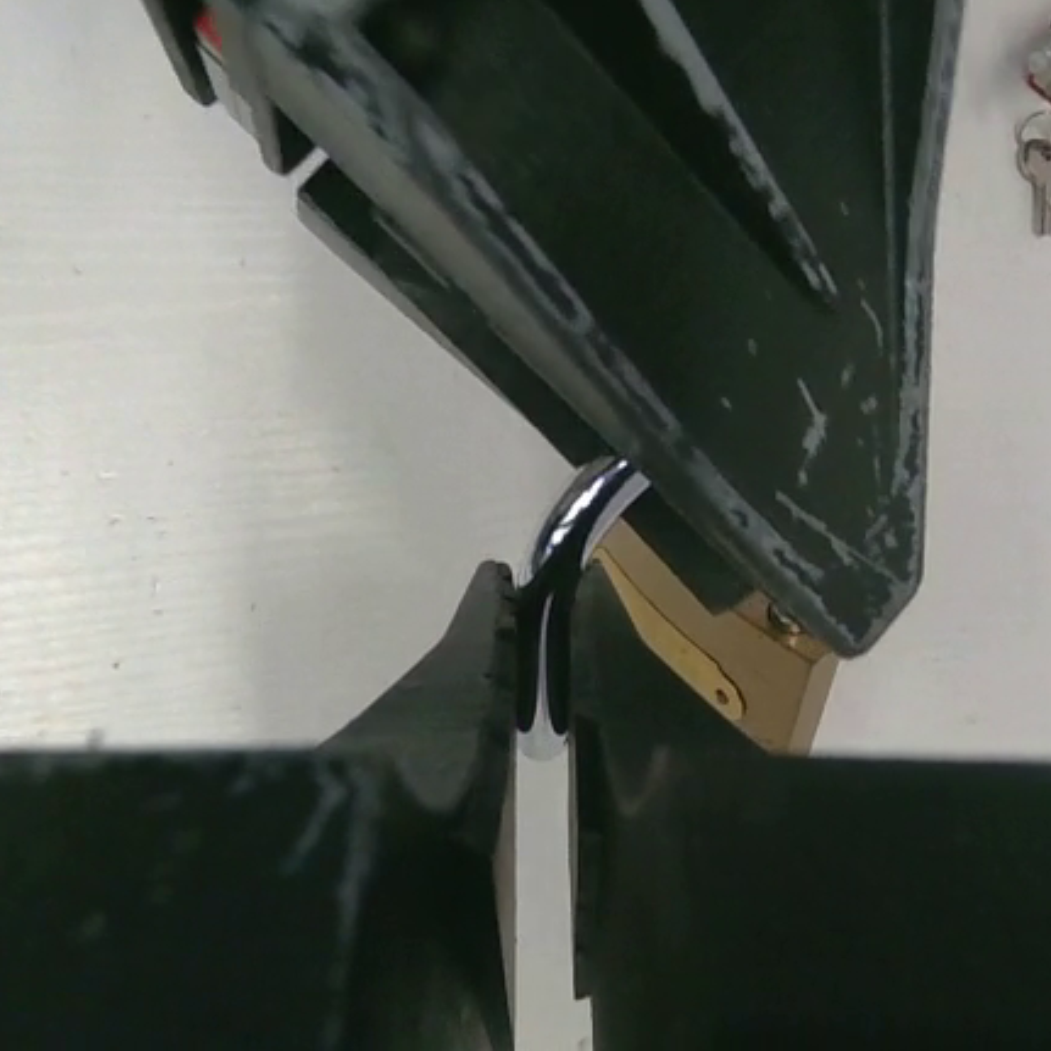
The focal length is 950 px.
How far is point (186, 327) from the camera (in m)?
0.253
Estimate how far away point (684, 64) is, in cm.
8.3
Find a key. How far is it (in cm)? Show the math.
Pixel: (1037, 154)
Edges: (1041, 140), (1041, 235)
Span in the image = 235 − 140 = 95 px
Real span ≈ 3.2 cm
Distance = focal length × real span ÷ span in the image = 950 × 3.2 ÷ 95 = 32.0 cm
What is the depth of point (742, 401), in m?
0.094
